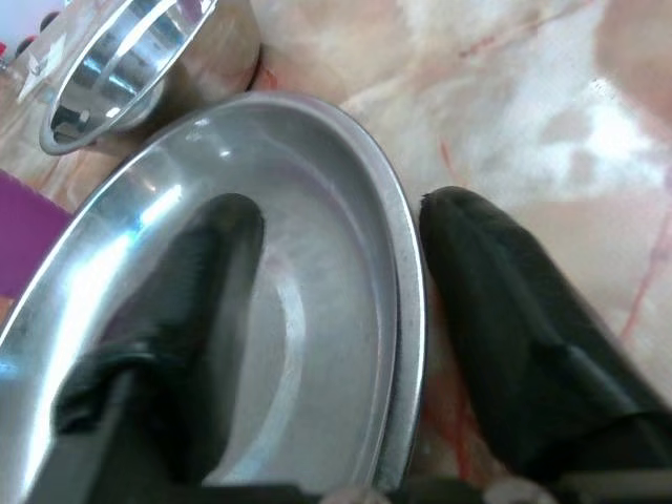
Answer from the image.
Q: Which lies at the greater depth: the spot at pixel (476, 105) or the spot at pixel (35, 92)?
A: spot at pixel (35, 92)
Q: Which lies at the greater depth: the spot at pixel (480, 242) or the spot at pixel (614, 196)?
A: spot at pixel (614, 196)
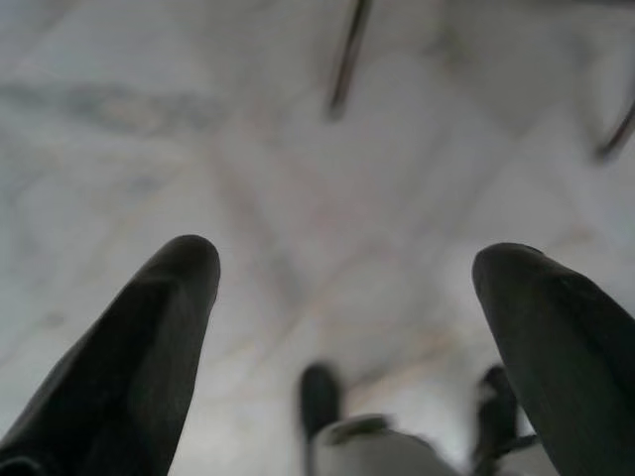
Q: Which lies at the greater depth: the spot at pixel (362, 301) or the spot at pixel (538, 290)?
A: spot at pixel (362, 301)
Q: Which lies at the greater depth: the spot at pixel (62, 321) or the spot at pixel (614, 133)?
A: spot at pixel (614, 133)
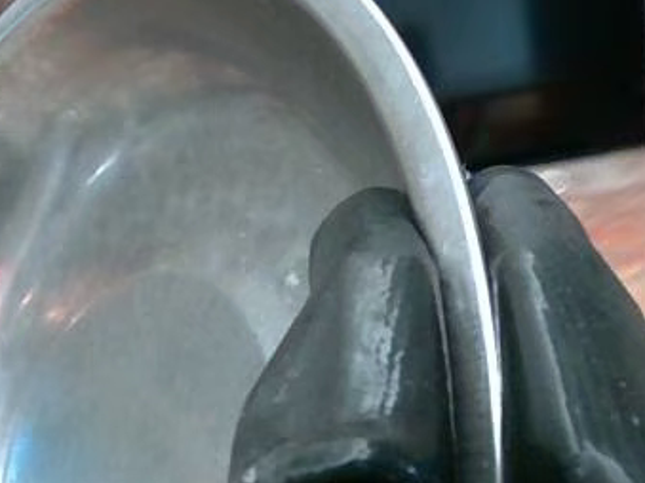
Q: Which lies at the greater depth: the spot at pixel (0, 341) or the spot at pixel (143, 428)?
A: spot at pixel (0, 341)
Q: Which lies at the greater depth: the spot at pixel (164, 396) or the spot at pixel (613, 291)?
A: spot at pixel (164, 396)
